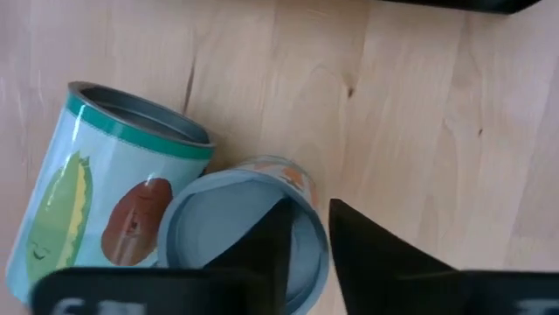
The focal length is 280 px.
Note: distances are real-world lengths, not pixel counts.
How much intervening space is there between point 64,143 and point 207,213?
0.187ft

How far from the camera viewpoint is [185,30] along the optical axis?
153 millimetres

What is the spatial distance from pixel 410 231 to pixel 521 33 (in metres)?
0.12

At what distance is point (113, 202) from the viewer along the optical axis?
10.4cm

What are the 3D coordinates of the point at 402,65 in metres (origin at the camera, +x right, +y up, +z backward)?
(0.063, 0.049, -0.147)

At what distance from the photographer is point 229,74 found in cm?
15.4

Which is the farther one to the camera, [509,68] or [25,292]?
[509,68]

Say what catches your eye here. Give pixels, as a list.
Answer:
- upright can [240,229]

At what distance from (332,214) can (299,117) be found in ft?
0.24

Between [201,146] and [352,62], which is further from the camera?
[352,62]

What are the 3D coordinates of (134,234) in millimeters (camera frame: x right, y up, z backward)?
(-59, -29, -112)

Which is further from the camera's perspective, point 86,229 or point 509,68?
point 509,68

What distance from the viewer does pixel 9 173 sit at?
17.3 cm

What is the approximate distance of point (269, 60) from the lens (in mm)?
152

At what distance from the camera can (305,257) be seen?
108mm

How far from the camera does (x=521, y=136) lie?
0.15 m

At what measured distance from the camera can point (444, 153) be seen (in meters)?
0.15

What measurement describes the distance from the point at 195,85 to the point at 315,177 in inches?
3.31
